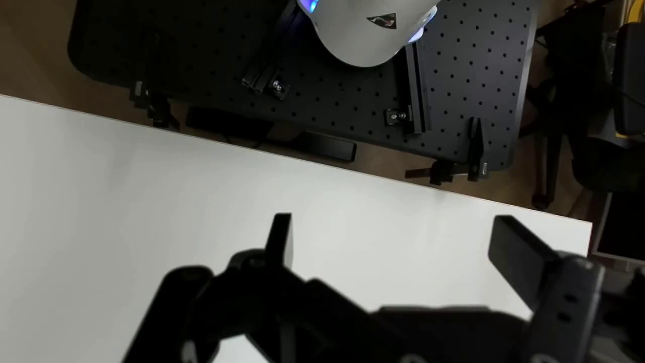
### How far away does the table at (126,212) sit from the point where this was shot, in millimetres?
about 541 mm

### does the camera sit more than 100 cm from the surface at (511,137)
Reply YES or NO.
NO

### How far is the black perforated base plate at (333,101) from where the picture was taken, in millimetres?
about 586 mm

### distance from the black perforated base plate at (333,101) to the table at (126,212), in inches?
about 13.9 in

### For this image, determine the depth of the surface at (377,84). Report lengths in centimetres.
about 60.3 cm

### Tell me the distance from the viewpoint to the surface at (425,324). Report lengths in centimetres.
about 9.1 cm

